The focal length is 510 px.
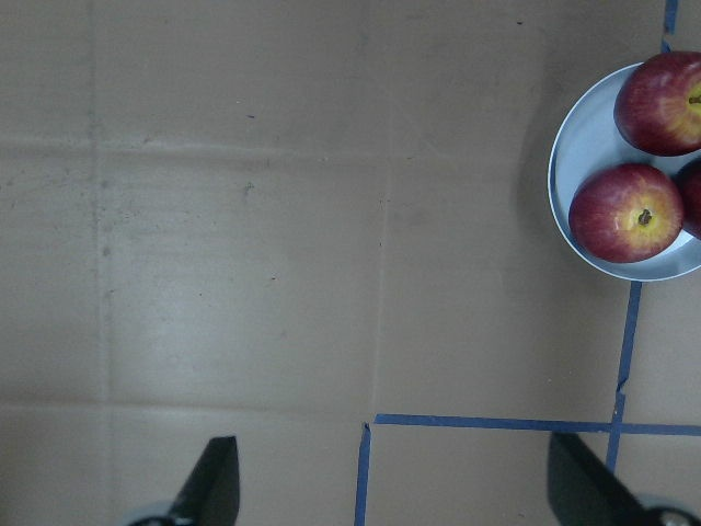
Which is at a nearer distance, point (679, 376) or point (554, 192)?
point (554, 192)

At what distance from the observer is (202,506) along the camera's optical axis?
0.111 m

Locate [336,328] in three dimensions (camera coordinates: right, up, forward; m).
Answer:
(-0.019, -0.063, 0.463)

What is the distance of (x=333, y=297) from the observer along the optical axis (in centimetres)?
45.8

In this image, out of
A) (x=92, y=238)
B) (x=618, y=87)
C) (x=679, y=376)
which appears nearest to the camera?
(x=618, y=87)

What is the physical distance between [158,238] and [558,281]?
14.18 inches

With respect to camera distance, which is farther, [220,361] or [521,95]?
[220,361]

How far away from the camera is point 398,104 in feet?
1.423

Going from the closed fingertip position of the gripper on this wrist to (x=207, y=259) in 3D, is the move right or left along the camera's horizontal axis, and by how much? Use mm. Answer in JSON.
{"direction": "left", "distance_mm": 144}

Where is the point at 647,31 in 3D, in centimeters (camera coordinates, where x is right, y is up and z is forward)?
(24.7, 19.4, 42.8)

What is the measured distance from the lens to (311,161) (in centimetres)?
44.0

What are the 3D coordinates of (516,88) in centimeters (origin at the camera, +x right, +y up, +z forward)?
(13.6, 14.7, 43.3)

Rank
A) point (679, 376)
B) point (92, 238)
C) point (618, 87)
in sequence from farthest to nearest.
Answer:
1. point (679, 376)
2. point (92, 238)
3. point (618, 87)

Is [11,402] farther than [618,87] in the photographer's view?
Yes

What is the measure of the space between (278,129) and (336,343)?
0.647 feet

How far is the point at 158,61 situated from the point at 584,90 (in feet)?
1.191

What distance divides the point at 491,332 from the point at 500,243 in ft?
0.270

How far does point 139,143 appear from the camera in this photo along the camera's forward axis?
1.425ft

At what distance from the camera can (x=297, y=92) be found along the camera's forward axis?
431mm

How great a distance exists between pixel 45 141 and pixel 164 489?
336 mm

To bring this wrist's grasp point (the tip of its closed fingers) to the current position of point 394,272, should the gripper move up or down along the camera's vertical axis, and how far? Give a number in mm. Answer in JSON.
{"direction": "up", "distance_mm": 49}

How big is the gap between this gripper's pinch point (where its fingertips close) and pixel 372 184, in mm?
311

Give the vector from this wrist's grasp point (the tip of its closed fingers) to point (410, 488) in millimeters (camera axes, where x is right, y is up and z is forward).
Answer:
(40, -160, 328)

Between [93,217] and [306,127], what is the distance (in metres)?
0.202

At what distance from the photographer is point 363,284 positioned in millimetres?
457

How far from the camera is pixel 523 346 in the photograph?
46.8 centimetres

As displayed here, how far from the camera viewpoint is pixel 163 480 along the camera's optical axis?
48.3 centimetres
